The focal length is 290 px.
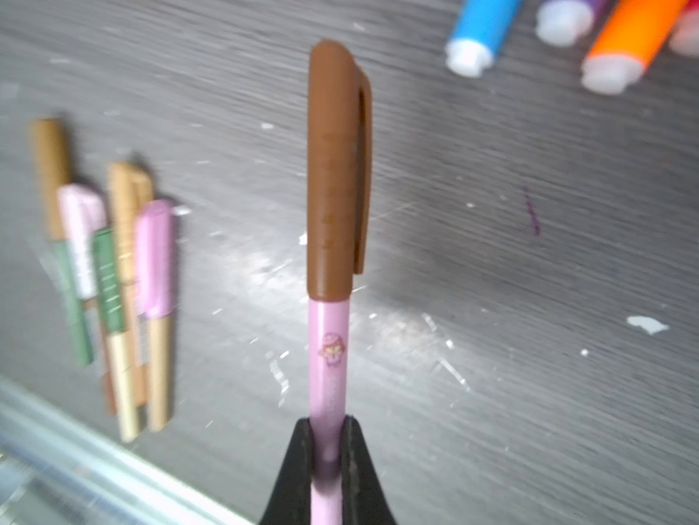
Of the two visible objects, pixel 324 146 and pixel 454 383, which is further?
pixel 454 383

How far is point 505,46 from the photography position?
0.349ft

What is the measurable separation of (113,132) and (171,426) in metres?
0.171

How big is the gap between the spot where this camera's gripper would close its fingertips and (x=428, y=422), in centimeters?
7.7

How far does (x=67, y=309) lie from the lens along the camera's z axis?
178mm

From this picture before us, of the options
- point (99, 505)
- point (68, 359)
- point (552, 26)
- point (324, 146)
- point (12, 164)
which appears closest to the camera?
point (324, 146)

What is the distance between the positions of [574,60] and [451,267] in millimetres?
76

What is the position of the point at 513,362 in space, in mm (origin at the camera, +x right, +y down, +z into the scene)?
(71, 41, 134)

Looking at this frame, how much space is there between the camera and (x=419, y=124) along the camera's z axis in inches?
4.60

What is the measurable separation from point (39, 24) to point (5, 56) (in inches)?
1.21

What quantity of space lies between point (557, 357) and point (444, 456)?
0.233ft

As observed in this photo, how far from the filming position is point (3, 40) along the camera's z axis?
13.8cm

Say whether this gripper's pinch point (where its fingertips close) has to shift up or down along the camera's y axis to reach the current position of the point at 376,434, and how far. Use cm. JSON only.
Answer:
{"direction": "down", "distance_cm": 3.5}

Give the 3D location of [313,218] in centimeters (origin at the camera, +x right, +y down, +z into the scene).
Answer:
(-1.0, -1.1, 7.5)

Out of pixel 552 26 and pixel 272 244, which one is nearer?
pixel 552 26

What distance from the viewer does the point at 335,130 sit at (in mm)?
69

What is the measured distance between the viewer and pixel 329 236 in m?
0.074

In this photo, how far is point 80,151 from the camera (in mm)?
146

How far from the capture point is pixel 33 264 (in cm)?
17.4

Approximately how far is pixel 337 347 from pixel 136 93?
0.486ft

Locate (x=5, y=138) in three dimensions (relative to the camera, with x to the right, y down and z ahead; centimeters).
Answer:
(-19.8, -6.7, 15.4)

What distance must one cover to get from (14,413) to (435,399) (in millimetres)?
329

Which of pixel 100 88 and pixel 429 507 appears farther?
pixel 429 507

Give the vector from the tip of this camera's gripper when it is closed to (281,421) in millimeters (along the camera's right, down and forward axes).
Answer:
(-31, 35, 73)

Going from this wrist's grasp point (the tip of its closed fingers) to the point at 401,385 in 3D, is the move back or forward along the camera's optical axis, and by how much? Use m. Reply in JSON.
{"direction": "forward", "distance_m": 0.054}

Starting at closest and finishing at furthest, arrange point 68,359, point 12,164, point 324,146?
point 324,146 → point 12,164 → point 68,359

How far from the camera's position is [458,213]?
123mm
